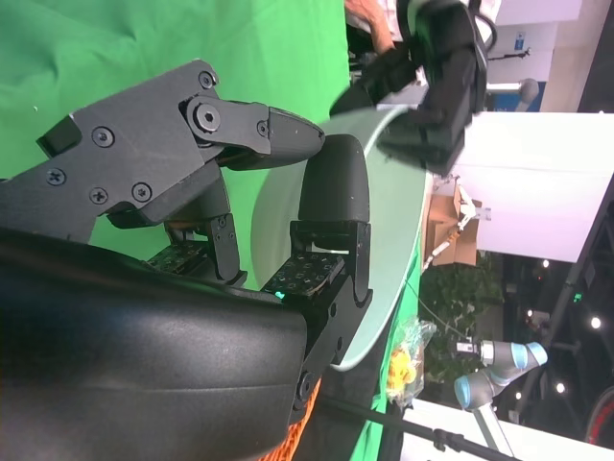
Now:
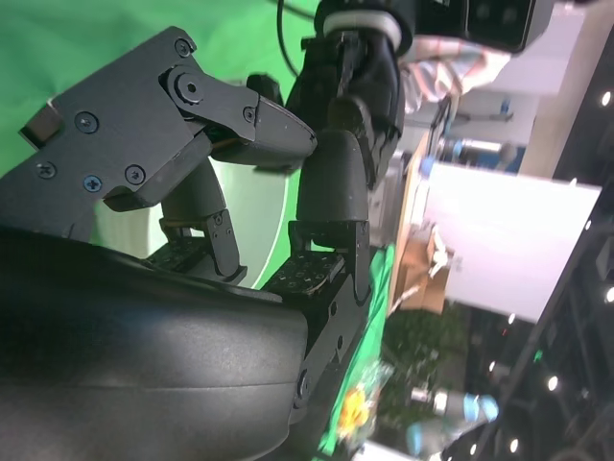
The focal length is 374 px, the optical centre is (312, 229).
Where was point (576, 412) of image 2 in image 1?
out of view
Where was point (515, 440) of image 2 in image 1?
[561, 383]
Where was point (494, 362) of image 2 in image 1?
[531, 309]
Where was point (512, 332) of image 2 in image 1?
[548, 277]
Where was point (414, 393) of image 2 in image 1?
[460, 345]
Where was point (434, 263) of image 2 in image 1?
[462, 215]
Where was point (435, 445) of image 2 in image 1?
[484, 395]
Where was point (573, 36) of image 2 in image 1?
out of view
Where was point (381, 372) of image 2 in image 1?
[423, 330]
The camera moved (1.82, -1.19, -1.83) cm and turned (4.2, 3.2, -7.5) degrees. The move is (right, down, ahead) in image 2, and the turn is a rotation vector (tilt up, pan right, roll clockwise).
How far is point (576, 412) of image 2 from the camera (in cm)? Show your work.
In image 1: out of view, so can't triangulate
Depth ≈ 457.6 cm
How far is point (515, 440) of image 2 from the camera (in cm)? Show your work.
In image 1: (561, 383)
Lens distortion: small
Corrected for the turn = (561, 383) rotated by (-4.2, -3.2, 7.5) degrees = (517, 441)
Parallax in x = 517 - 515 = 2 px, too small to triangulate
Depth ≈ 558.4 cm
